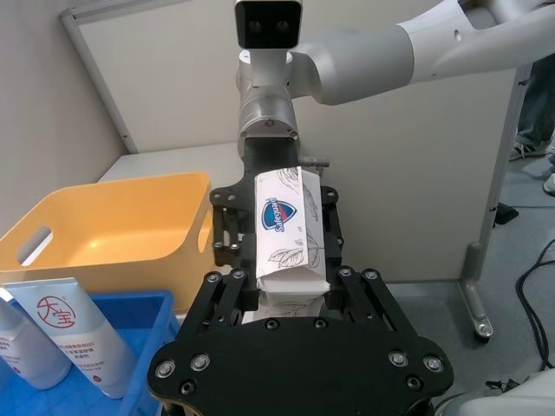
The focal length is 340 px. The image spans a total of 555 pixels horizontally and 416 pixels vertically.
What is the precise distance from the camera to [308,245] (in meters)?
0.151

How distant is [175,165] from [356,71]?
581mm

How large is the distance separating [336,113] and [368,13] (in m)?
0.220

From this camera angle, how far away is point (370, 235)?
106.8cm

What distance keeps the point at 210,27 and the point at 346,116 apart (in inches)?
14.46

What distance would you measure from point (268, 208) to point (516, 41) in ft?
1.189

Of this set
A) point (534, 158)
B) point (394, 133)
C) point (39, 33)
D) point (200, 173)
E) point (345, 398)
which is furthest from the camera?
point (534, 158)

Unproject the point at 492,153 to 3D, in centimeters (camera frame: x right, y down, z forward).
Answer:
(56.2, -14.3, 87.9)

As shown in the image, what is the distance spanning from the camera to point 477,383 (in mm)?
1017

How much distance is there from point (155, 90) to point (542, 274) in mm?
1508

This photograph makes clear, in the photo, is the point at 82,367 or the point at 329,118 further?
the point at 329,118

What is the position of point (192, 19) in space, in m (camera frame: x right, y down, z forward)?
(-0.175, -0.394, 0.704)

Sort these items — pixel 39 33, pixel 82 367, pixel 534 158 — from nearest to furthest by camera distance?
1. pixel 82 367
2. pixel 39 33
3. pixel 534 158

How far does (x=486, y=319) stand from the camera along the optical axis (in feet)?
3.645

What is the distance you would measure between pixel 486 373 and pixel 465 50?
1056mm

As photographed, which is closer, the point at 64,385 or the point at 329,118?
the point at 64,385

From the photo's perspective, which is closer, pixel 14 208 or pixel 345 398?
pixel 345 398

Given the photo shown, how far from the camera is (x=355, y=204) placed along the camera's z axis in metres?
0.995

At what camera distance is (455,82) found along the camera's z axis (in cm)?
77.1

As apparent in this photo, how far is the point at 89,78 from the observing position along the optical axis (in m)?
0.799

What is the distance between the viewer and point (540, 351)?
1.067 metres

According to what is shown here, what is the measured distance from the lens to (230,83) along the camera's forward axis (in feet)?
2.581

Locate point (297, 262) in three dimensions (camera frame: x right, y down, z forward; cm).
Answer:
(0.9, 2.3, 14.8)
